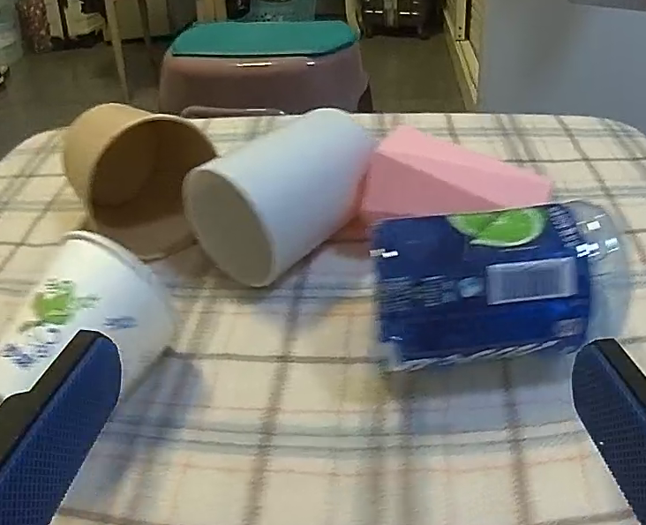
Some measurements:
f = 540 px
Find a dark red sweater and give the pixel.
Not in this picture.

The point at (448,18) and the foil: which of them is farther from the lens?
Not in view.

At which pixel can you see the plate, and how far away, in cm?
Can't see any plate.

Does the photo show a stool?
Yes.

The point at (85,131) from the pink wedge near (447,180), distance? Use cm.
22.2 centimetres.

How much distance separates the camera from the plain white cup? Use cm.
26.2 centimetres.

